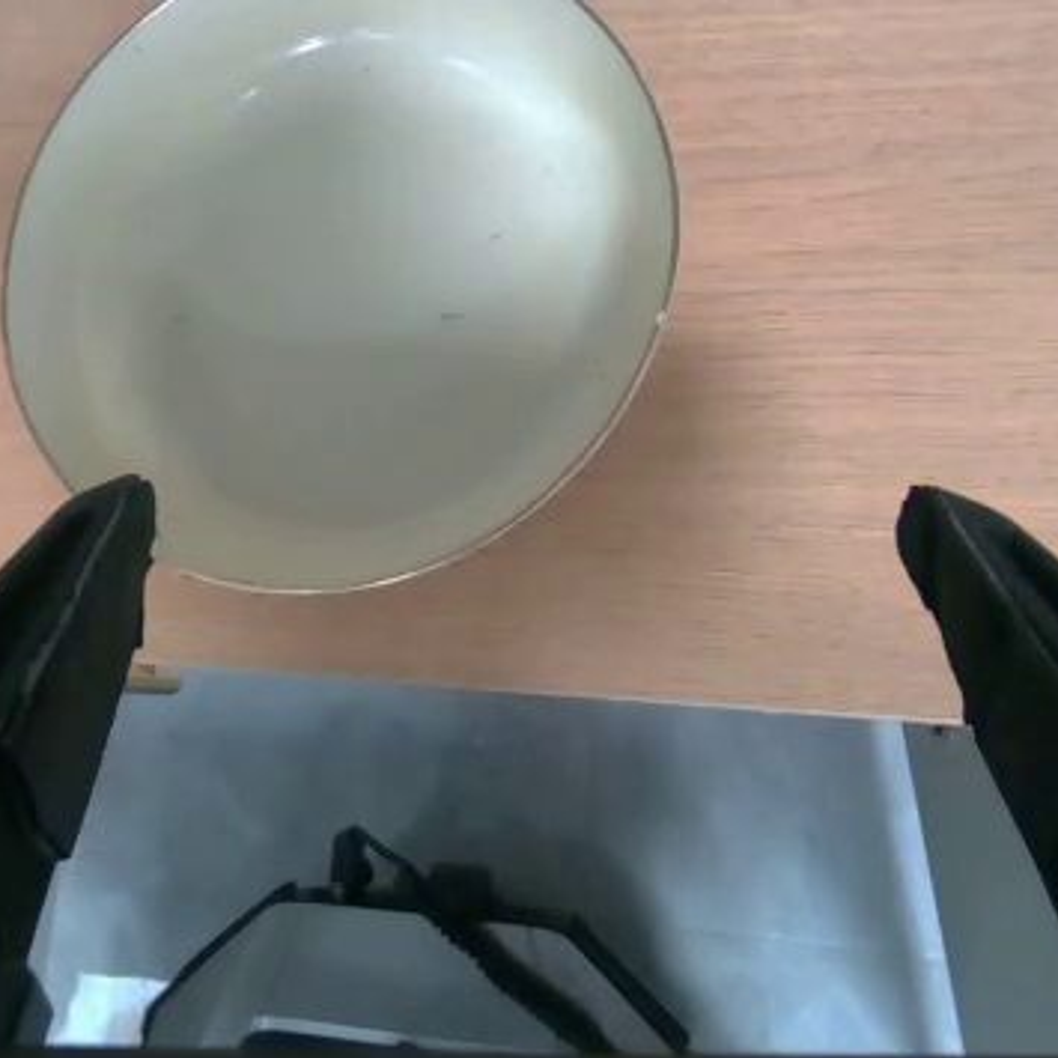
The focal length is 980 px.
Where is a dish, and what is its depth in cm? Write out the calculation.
Position in the image: (347, 284)
Edge pixels: (4, 298), (669, 298)
Size in pixels = 669 − 4 = 665 px
True size ≈ 14.5 cm
Distance from the camera = focal length × true size / size in pixels = 980 × 14.5 / 665 = 21.4 cm
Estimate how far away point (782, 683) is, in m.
0.19
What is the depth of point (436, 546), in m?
0.20
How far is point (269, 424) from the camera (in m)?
0.23
